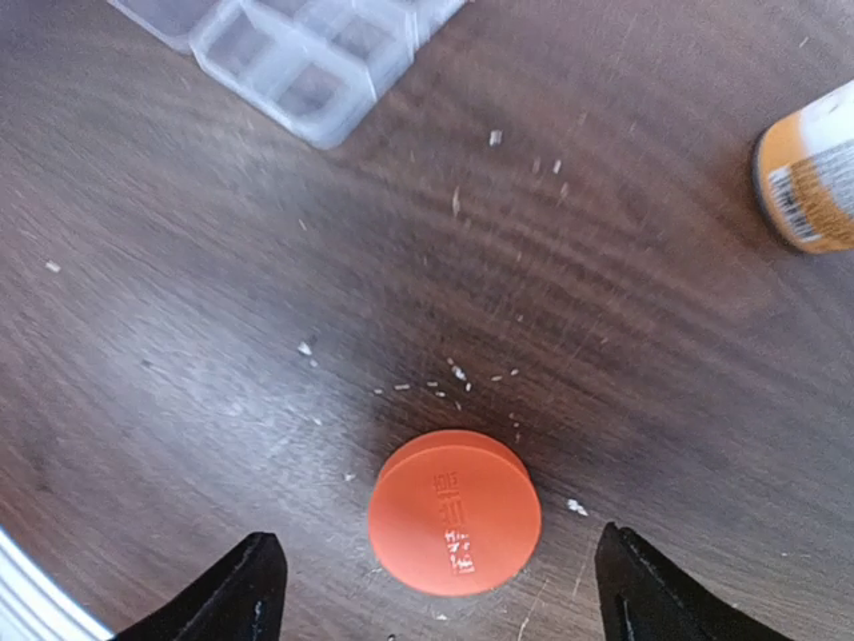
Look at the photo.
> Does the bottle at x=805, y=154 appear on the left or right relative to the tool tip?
Right.
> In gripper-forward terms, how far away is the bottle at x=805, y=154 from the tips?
Around 2.0 in.
